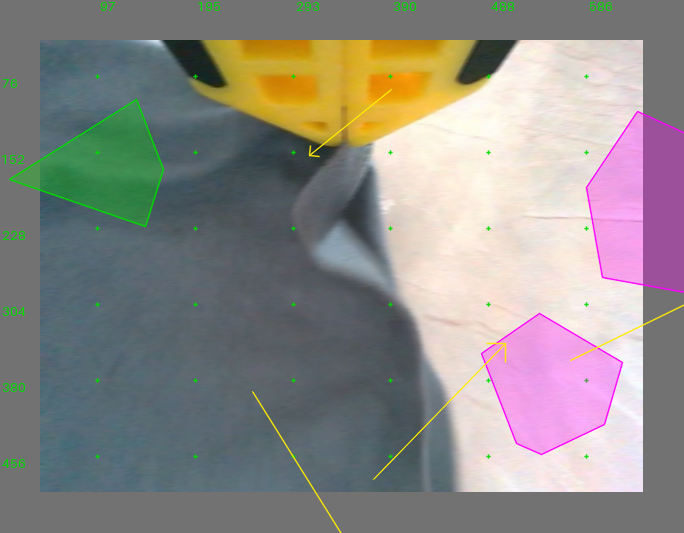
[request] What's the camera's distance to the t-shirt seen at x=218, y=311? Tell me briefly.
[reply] Along the camera's viewing axis, the t-shirt seen at x=218, y=311 is 12.7 centimetres out.
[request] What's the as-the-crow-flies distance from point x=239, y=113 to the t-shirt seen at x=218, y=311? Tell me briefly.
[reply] The distance from point x=239, y=113 to the t-shirt seen at x=218, y=311 is 7.6 centimetres.
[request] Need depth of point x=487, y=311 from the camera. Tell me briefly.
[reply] Point x=487, y=311 has a depth from the camera of 13.4 centimetres.
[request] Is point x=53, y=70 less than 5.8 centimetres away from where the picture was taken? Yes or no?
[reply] No.
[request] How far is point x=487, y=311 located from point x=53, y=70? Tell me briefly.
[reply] The real-world distance between point x=487, y=311 and point x=53, y=70 is approximately 18.9 centimetres.
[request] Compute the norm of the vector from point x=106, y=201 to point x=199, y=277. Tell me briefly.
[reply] distance from point x=106, y=201 to point x=199, y=277 is roughly 4.4 centimetres
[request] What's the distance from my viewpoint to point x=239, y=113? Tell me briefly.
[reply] Along the camera's viewing axis, point x=239, y=113 is 14.2 centimetres out.
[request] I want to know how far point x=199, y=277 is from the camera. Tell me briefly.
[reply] Looking through the camera, point x=199, y=277 is about 12.9 centimetres away.
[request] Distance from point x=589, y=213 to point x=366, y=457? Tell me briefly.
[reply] The segment joining point x=366, y=457 and point x=589, y=213 has a length of 13.0 centimetres.
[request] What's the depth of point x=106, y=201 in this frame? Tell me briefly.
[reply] The distance from the camera to point x=106, y=201 is 13.2 centimetres.
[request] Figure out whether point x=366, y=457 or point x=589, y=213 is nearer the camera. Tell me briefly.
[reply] Of point x=589, y=213 and point x=366, y=457, nearest the camera position is point x=366, y=457.
